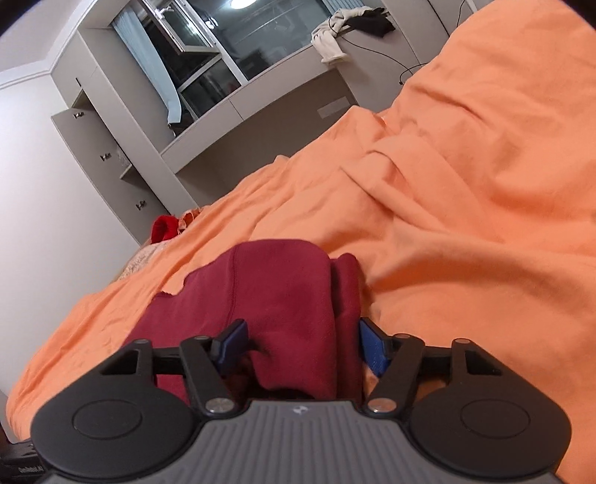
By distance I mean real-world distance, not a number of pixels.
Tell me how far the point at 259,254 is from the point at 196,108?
252.2 centimetres

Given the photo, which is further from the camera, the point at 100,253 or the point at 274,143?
the point at 274,143

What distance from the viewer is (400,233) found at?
0.18 m

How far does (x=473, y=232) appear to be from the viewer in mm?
167

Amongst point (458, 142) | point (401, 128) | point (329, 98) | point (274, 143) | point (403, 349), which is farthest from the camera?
point (274, 143)

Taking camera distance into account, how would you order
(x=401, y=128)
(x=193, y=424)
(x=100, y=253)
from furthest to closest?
1. (x=100, y=253)
2. (x=401, y=128)
3. (x=193, y=424)

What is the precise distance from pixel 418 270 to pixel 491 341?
0.220 feet

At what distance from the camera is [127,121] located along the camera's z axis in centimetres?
156.8

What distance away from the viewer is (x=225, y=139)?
83.79 inches

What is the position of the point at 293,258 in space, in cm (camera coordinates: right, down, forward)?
(-0.5, 0.0, 17.8)

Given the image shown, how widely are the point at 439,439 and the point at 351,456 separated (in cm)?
2.0

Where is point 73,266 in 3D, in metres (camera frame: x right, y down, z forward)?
(-1.544, 0.044, 1.394)

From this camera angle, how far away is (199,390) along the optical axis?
0.06 metres

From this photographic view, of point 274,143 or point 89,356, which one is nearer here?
point 89,356

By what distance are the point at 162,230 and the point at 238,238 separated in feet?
3.69

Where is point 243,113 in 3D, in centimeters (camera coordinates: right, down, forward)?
(-36.6, -91.9, 153.5)

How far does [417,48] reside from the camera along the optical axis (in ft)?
3.69

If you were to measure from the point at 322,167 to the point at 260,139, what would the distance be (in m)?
1.91

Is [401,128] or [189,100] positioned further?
[189,100]

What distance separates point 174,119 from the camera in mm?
1714

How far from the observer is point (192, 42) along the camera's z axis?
4.859 feet

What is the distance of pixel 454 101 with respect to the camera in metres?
0.23

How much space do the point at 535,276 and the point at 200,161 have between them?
7.891ft
